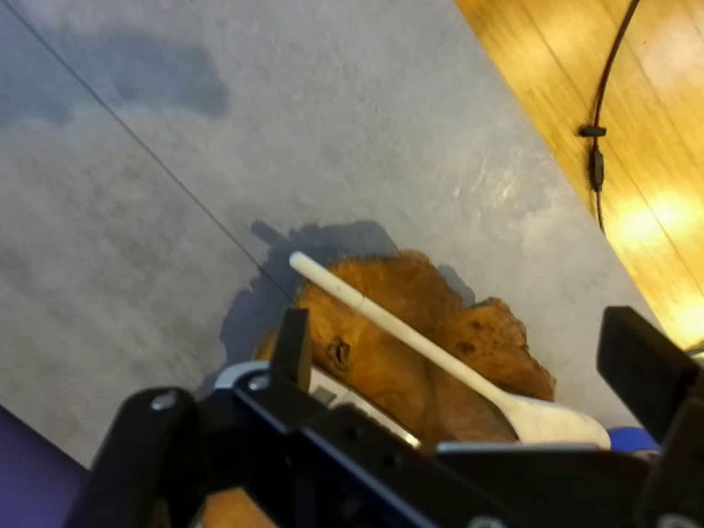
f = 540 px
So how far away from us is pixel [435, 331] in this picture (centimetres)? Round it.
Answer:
40 centimetres
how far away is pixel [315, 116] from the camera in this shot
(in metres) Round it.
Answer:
0.38 metres
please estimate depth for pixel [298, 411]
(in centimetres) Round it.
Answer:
10 centimetres
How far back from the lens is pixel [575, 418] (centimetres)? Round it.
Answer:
40 centimetres
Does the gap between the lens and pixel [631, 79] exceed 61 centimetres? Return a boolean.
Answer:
True
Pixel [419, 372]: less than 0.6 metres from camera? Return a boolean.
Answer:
True
